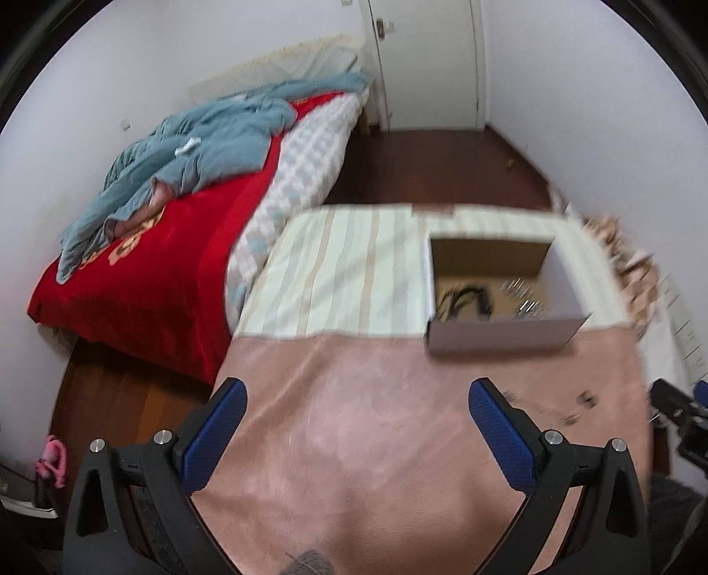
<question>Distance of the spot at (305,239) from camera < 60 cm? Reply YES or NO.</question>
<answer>YES.</answer>
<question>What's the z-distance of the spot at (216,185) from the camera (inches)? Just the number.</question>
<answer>23.0</answer>
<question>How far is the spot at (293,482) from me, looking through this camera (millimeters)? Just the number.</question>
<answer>222</answer>
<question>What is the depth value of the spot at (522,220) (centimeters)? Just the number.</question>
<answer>40.6</answer>
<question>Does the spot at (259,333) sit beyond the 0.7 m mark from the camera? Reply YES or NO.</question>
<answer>NO.</answer>
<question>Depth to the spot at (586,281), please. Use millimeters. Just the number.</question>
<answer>307</answer>
